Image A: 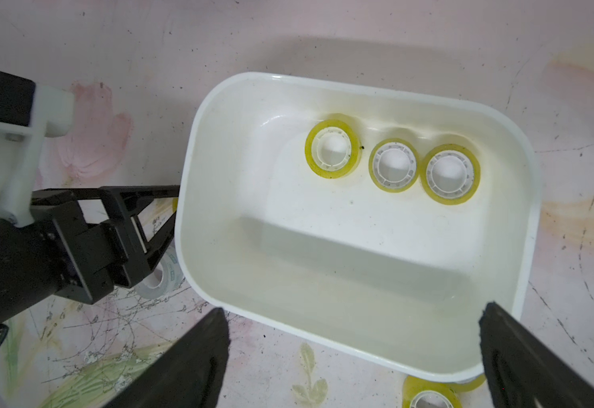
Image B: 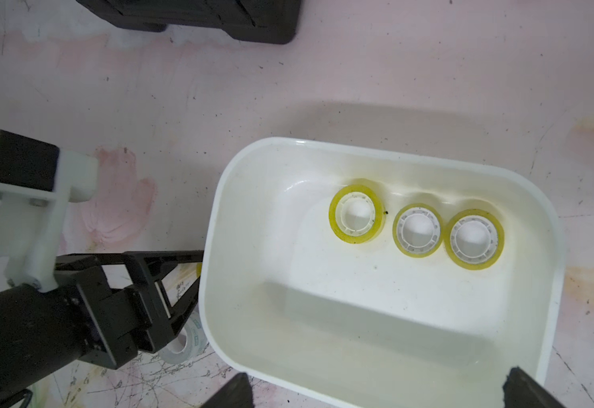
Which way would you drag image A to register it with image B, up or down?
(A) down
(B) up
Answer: (A)
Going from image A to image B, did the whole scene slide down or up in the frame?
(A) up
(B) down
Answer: (B)
